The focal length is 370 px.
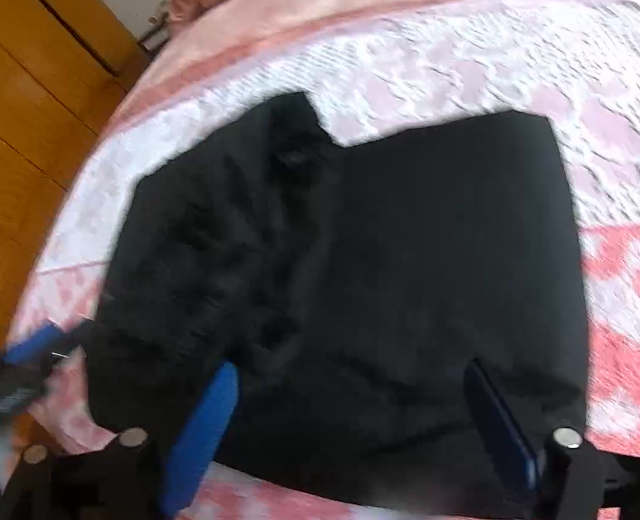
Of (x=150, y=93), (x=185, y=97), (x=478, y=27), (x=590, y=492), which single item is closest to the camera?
(x=590, y=492)

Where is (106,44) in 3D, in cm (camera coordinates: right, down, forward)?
(-144.3, -141.5, 184.0)

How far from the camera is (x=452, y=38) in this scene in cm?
36.6

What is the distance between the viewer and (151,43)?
168.7cm

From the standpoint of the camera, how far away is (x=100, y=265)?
0.506 m

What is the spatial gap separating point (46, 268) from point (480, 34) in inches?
35.15

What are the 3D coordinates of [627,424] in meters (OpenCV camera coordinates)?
(0.179, 0.097, 0.145)

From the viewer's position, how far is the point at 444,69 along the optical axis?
1.132 ft

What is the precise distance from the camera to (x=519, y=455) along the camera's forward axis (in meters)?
0.077

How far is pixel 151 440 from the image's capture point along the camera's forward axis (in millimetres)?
74

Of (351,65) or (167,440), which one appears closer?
(167,440)

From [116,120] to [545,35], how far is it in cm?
102.2

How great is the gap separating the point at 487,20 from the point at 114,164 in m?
0.734

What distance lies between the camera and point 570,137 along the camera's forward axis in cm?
23.7

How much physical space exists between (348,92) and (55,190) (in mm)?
1921

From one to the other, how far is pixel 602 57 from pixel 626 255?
23.5 cm

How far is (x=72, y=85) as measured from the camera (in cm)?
166.7

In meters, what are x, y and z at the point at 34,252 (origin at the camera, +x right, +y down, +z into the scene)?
(-1.485, -0.051, 1.495)

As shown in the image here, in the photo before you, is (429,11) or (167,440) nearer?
(167,440)

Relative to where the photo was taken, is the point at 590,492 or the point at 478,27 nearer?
the point at 590,492

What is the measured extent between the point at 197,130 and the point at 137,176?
5.55 inches

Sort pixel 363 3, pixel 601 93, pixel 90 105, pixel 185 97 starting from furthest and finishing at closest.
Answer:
pixel 90 105 → pixel 185 97 → pixel 363 3 → pixel 601 93

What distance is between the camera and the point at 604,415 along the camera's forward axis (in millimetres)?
155
